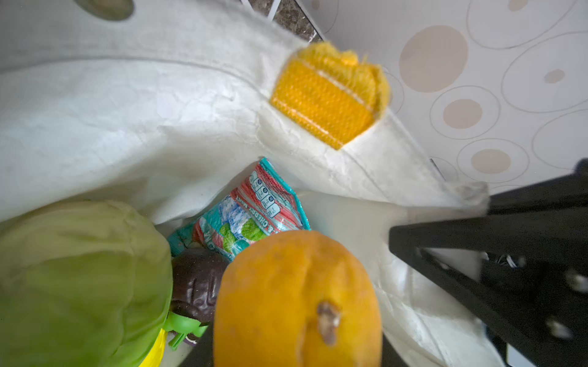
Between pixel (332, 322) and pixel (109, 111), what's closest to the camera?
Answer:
pixel (332, 322)
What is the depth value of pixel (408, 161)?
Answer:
8.6 centimeters
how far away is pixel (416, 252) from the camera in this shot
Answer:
10.7 centimeters
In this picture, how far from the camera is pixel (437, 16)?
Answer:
32.4 centimeters
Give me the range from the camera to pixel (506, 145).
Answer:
38.4 centimeters
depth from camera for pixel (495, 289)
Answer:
9.5 centimeters
